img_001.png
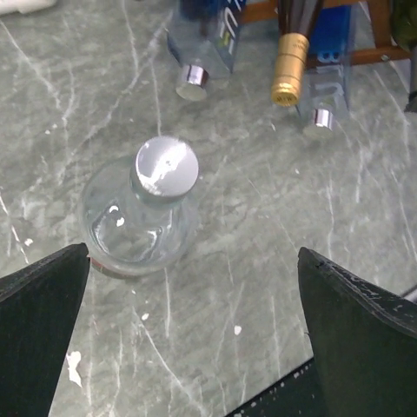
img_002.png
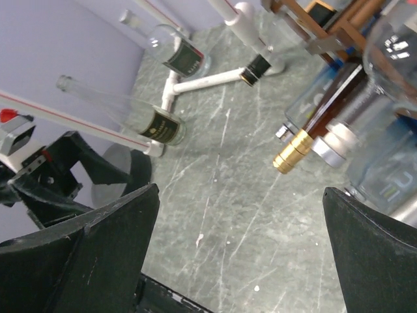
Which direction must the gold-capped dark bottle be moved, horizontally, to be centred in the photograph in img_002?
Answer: Left.
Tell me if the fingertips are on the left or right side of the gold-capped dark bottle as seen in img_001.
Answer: Left.
